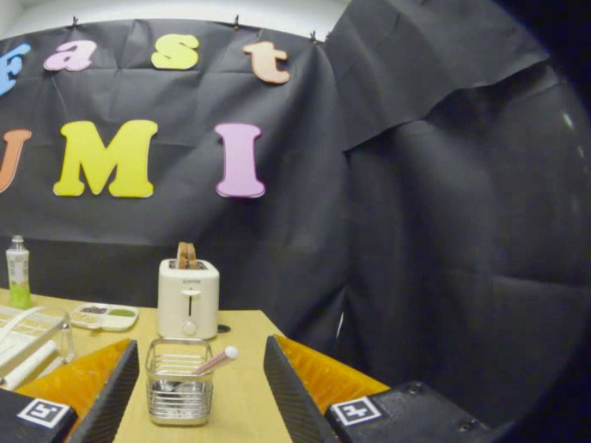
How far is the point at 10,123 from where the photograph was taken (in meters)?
0.524

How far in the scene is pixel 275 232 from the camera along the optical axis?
951 mm

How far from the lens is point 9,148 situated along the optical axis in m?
0.529

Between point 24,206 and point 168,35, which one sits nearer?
point 24,206

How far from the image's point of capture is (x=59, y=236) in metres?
0.617

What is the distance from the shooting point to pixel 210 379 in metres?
0.234

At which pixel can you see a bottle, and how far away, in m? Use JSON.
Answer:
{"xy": [18, 273], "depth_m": 0.376}

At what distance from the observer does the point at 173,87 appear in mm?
830

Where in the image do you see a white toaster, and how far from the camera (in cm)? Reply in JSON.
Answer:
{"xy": [188, 298], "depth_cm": 46.0}

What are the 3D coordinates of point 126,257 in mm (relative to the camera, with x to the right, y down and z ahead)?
(-502, 127, 715)

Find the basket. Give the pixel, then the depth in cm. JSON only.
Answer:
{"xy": [179, 391], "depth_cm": 21.7}

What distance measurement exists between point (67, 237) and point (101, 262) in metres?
0.148

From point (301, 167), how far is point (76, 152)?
0.793 m

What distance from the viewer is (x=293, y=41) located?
1085mm

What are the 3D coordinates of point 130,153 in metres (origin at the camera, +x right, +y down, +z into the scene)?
(-0.510, -0.265, 0.751)

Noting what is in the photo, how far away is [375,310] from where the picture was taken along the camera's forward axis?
848 mm

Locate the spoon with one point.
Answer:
(216, 360)

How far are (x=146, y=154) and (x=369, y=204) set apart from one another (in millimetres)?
769

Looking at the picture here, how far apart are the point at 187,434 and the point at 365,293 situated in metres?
0.800

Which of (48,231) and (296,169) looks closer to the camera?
(48,231)

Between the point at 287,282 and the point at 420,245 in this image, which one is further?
the point at 287,282
